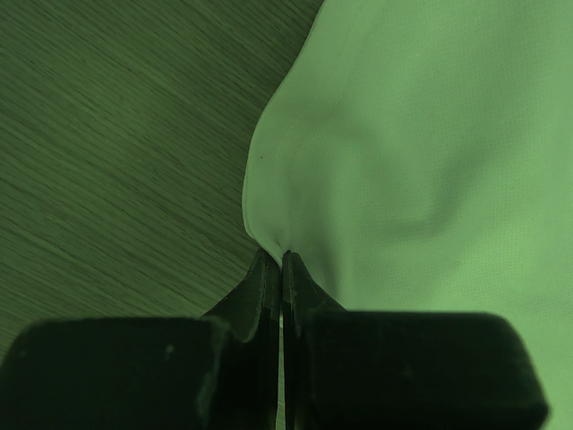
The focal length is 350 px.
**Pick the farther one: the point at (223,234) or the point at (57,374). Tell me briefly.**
I'd go with the point at (223,234).

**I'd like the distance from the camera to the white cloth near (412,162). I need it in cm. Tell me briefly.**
The camera is 14.4 cm from the white cloth near (412,162).

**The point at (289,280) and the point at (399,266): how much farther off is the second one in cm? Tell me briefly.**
by 5.1 cm

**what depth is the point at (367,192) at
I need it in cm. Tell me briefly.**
Maybe 14.6 cm.

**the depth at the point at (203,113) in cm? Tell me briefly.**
I'd say 13.4 cm.

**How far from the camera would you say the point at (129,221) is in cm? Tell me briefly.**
It's 14.4 cm away.

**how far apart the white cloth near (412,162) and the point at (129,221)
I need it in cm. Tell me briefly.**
Best guess: 11.9 cm.

